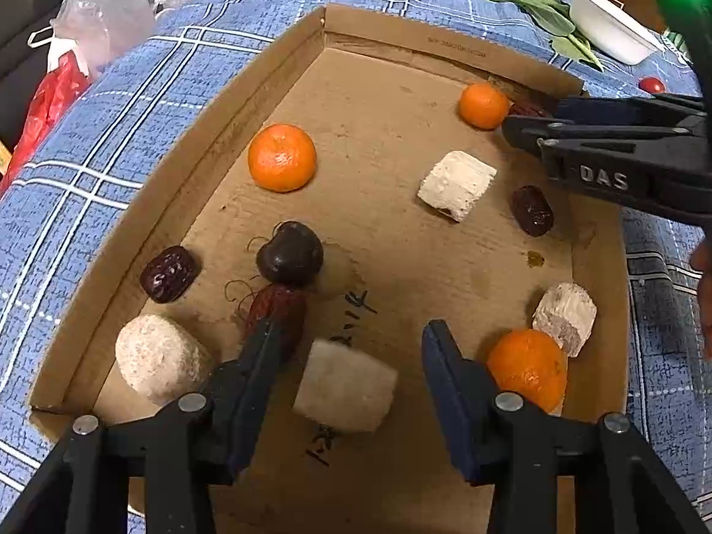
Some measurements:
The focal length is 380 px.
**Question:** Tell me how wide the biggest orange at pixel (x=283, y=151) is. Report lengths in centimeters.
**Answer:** around 3.2 centimeters

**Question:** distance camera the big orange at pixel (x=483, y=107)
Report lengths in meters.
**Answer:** around 0.209 meters

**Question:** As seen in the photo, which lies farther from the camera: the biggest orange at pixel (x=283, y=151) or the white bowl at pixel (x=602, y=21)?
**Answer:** the white bowl

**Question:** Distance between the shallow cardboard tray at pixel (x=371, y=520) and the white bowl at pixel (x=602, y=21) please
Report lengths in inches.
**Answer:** around 18.9 inches

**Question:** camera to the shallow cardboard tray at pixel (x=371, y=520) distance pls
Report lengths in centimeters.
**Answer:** around 10.7 centimeters

